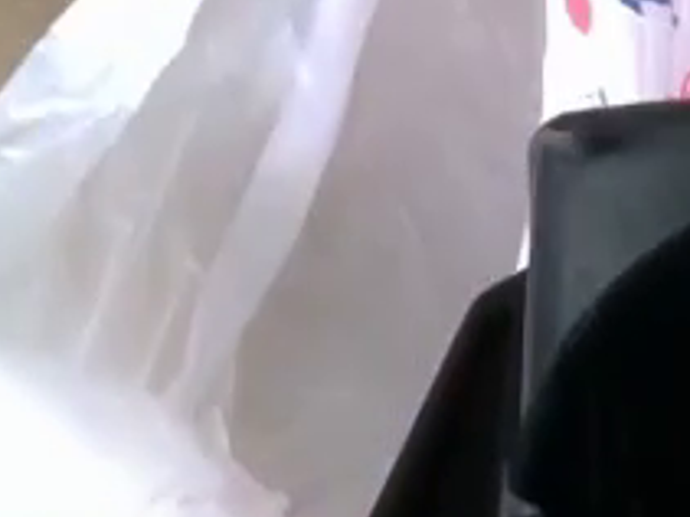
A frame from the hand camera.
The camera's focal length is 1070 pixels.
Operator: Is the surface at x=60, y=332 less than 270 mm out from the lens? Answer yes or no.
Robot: No
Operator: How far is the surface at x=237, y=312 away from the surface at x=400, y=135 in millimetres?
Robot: 89
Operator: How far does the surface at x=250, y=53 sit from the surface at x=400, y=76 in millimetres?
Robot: 51
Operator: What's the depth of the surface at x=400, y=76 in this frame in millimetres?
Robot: 381
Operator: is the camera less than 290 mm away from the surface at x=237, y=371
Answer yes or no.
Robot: No
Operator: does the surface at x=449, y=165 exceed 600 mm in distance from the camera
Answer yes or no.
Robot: No
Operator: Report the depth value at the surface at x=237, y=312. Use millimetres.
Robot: 410
